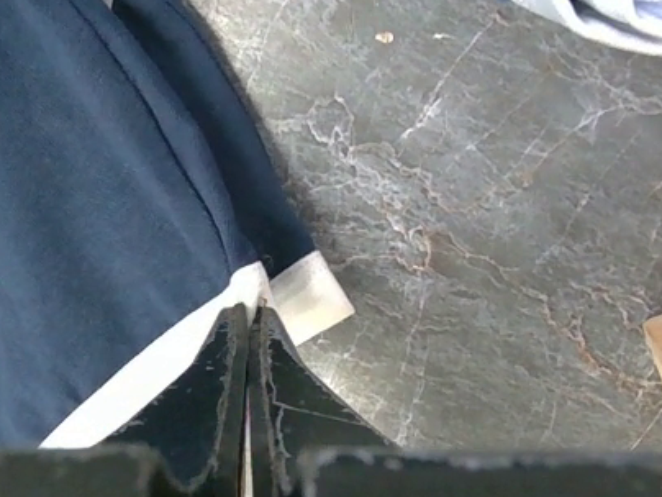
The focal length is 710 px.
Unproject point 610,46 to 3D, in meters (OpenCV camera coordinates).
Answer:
(0.058, -0.042, 0.154)

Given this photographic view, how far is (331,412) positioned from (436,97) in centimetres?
9.2

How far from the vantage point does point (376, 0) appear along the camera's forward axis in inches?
6.25

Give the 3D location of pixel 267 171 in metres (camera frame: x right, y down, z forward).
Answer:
(-0.015, -0.018, 0.168)

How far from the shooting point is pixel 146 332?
0.175m

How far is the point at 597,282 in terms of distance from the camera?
0.542 feet

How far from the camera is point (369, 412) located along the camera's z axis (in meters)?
0.180

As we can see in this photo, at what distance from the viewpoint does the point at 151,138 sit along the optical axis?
0.534 feet

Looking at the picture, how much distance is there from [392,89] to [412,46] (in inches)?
0.40

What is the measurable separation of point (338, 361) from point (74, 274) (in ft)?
0.231

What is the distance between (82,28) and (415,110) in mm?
80

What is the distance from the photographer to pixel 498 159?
0.162 meters

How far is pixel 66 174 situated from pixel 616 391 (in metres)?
0.140

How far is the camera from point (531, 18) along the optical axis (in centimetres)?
15.5

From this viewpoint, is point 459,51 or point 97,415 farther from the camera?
point 97,415

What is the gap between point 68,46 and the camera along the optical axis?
6.33 inches

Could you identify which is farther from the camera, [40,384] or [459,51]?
[40,384]

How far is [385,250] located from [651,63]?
2.69 inches

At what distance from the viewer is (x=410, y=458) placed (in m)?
0.035

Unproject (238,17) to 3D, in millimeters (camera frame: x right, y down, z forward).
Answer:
(-22, -54, 164)

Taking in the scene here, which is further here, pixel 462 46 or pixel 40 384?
pixel 40 384
